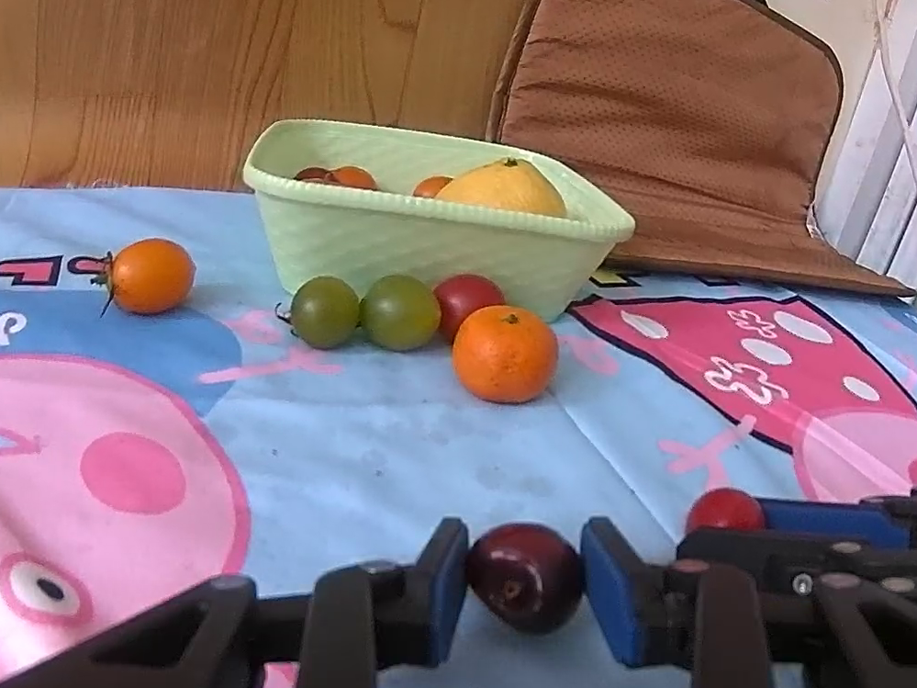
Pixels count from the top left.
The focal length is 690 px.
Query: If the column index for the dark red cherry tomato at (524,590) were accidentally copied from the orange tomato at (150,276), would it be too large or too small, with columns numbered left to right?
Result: Too small.
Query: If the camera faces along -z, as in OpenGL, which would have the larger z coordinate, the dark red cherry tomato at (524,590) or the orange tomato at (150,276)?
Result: The dark red cherry tomato.
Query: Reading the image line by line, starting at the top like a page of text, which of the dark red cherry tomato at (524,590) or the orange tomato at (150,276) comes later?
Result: The dark red cherry tomato.
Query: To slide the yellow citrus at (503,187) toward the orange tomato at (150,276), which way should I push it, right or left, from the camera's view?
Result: Left.
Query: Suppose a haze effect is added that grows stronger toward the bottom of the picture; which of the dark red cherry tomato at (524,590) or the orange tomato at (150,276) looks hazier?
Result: The dark red cherry tomato.
